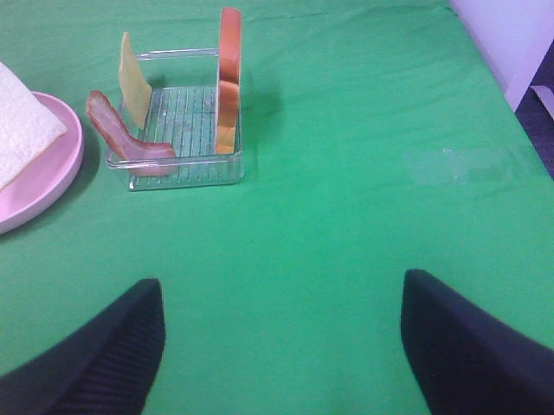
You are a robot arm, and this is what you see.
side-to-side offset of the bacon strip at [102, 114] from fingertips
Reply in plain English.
The left/right gap between the gripper fingers and the bacon strip at [102, 114] measures 16.2 centimetres left.
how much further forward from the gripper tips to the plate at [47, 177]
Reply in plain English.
The approach-axis offset between the TCP and the plate is 34.1 centimetres.
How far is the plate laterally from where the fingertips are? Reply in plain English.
Relative to the jaws, the side-to-side position of the plate is 23.6 centimetres left.
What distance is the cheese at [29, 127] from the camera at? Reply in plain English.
The estimated depth of the cheese at [29, 127] from the camera is 45.2 centimetres.
